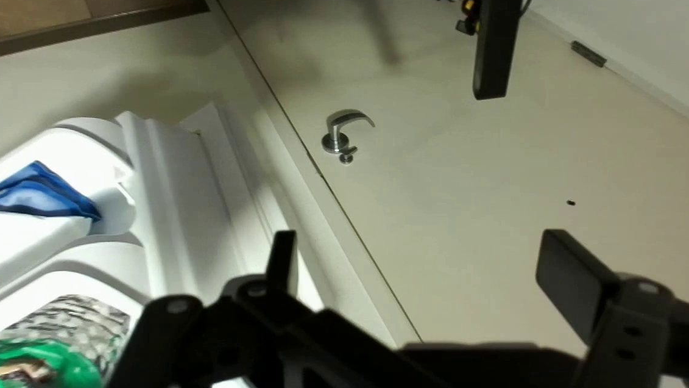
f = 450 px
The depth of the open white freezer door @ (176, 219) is 0.43 m.
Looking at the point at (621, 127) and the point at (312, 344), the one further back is the point at (621, 127).
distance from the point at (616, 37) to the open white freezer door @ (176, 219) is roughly 1.40 m
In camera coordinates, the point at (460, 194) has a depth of 1.03 m.
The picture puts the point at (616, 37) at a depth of 1.33 m.
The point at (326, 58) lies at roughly 1.42 m from the camera.
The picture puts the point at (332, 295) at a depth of 0.86 m.
